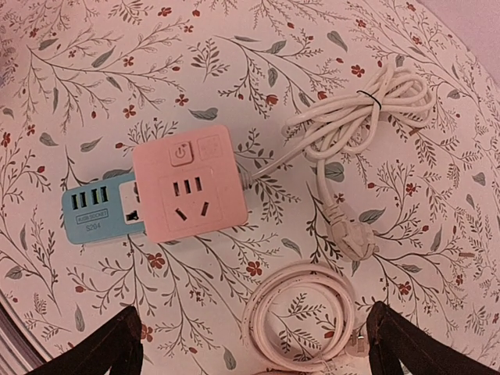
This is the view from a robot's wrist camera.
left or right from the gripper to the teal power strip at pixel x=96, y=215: left
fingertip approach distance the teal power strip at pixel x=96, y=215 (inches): 4
